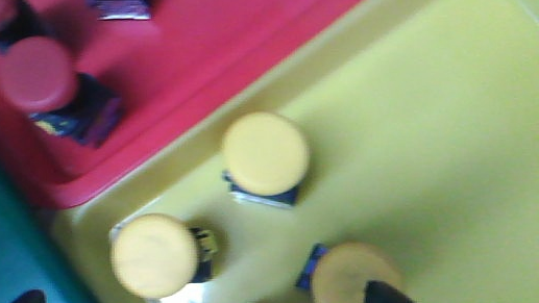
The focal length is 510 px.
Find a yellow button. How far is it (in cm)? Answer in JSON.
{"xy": [264, 148], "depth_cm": 22.7}
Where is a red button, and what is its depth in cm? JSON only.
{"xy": [37, 75], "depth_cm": 24.3}
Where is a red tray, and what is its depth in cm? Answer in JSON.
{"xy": [234, 9], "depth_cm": 31.7}
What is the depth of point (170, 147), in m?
0.282
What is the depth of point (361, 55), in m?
0.306
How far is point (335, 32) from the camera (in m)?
0.283
